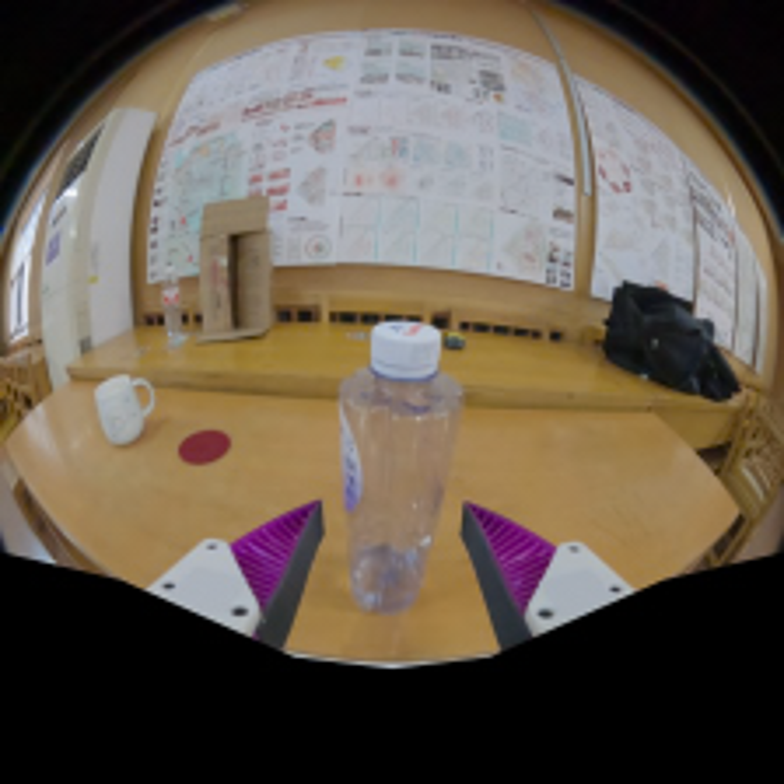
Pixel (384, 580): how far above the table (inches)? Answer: Its height is 2.8 inches.
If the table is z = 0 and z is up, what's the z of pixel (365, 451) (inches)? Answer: Its height is 7.0 inches.
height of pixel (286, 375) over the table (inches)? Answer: It's 1.8 inches up.
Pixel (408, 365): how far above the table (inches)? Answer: Its height is 8.5 inches.
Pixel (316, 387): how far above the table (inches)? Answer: It's 0.9 inches up.
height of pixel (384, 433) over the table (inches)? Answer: It's 7.4 inches up.
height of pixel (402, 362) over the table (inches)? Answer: Its height is 8.5 inches.
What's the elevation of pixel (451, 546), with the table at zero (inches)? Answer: Its height is 0.0 inches.
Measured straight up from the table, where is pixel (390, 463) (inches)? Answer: Its height is 6.8 inches.
